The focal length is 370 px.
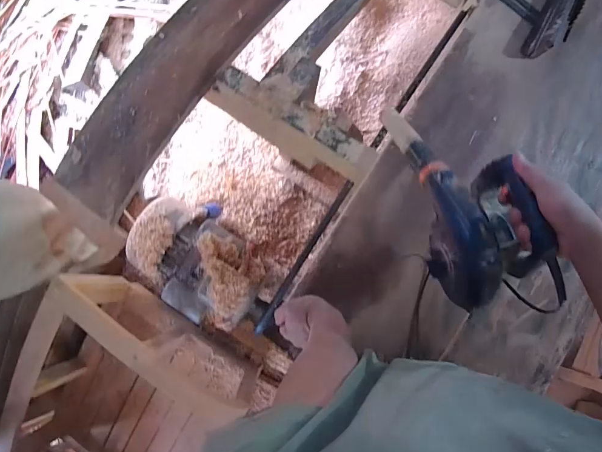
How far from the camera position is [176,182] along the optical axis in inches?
48.95

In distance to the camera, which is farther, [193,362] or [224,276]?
[193,362]

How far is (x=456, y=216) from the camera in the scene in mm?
424

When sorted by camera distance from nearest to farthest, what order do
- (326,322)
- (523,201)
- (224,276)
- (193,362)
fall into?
(523,201), (326,322), (224,276), (193,362)

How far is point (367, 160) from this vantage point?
0.692 m

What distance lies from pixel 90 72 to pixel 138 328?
1023 millimetres

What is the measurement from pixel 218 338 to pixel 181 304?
0.337m

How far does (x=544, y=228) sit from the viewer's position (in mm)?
367

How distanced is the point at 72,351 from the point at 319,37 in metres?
1.215

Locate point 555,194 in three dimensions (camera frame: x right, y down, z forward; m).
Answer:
(0.280, -0.036, 0.343)

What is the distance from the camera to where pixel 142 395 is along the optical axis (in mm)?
1114

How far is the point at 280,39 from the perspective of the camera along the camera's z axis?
1.369 metres

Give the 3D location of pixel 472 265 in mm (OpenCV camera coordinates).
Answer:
(206, 49, 415)

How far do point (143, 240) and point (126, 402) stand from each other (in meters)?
0.627

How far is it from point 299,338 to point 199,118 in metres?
0.978

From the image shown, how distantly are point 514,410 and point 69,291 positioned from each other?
0.898 m

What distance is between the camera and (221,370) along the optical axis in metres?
1.116

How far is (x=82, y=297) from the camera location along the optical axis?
0.766 m

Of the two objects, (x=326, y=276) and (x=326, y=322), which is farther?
(x=326, y=276)

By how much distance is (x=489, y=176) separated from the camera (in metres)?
0.444

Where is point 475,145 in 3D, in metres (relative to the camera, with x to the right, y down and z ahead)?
(0.334, -0.156, 0.651)

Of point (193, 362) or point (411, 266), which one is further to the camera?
point (193, 362)

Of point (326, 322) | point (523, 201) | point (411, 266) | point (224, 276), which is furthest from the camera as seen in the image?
point (224, 276)
